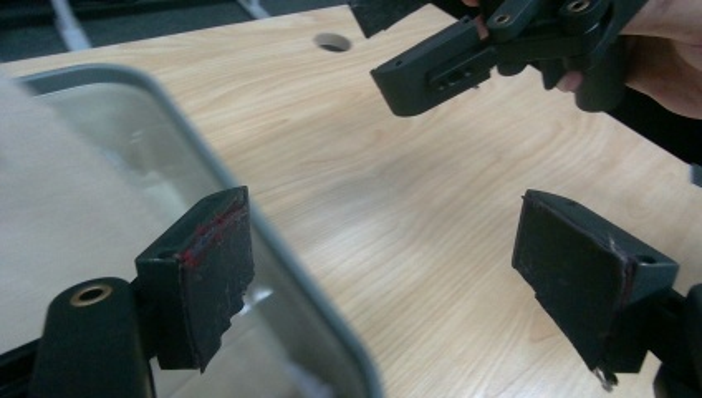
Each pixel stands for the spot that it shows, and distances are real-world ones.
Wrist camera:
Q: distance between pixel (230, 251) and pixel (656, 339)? 8.7 centimeters
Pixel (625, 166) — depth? 41.0 centimeters
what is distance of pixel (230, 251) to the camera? 8.4 centimeters
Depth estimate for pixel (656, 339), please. 6.6 centimeters
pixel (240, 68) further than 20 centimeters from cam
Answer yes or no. Yes
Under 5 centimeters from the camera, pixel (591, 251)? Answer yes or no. No
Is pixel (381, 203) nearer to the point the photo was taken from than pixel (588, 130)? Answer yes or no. Yes
